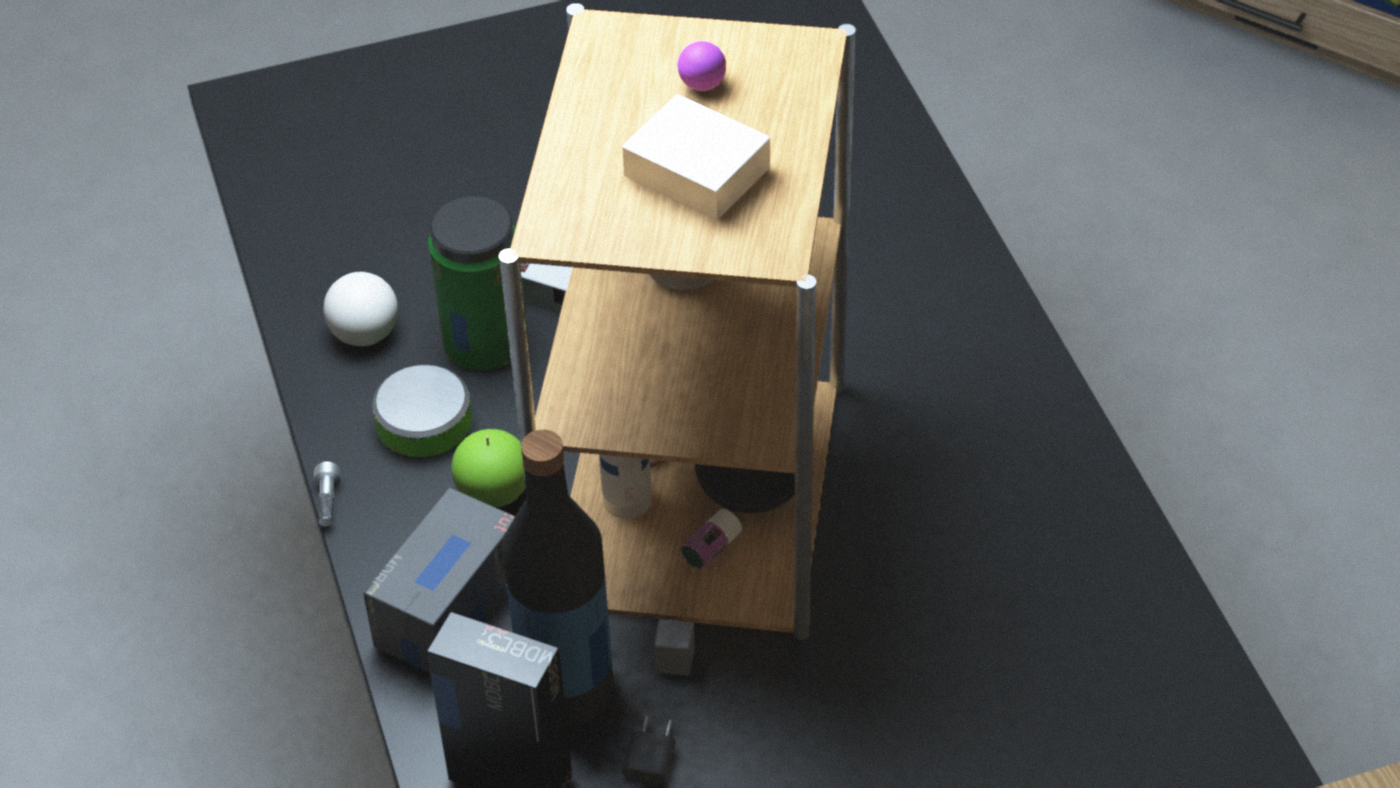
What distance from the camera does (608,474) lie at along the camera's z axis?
2.14 meters

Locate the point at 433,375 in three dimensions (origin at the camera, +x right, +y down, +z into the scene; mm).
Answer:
(-235, -16, 2253)

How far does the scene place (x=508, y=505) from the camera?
7.208 ft

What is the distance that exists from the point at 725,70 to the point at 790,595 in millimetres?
461

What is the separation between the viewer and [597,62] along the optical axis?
6.406 feet

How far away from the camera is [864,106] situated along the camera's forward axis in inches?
99.55

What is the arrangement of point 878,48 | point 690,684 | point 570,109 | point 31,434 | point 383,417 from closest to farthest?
point 570,109, point 690,684, point 383,417, point 878,48, point 31,434

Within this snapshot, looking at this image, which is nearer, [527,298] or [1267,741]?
[1267,741]

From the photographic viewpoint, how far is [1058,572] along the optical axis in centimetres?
213.6

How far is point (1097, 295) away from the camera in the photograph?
343.1 centimetres

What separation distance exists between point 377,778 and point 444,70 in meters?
0.86

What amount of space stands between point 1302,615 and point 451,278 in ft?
4.34

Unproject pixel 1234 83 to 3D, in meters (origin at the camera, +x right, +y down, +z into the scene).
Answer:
(0.776, -0.451, 3.709)

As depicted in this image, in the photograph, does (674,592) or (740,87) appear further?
(674,592)

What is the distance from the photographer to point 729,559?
2.15 metres

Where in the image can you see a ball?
[701,65]

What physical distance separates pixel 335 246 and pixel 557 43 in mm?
350

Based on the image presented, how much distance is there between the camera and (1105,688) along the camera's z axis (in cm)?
205.7
